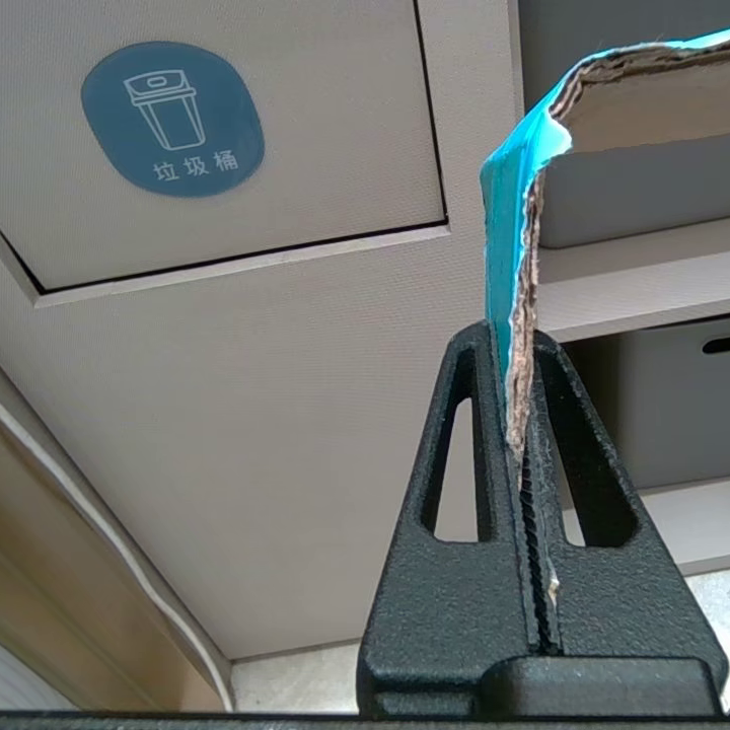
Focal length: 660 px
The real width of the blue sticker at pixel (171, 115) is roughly 4 inches.
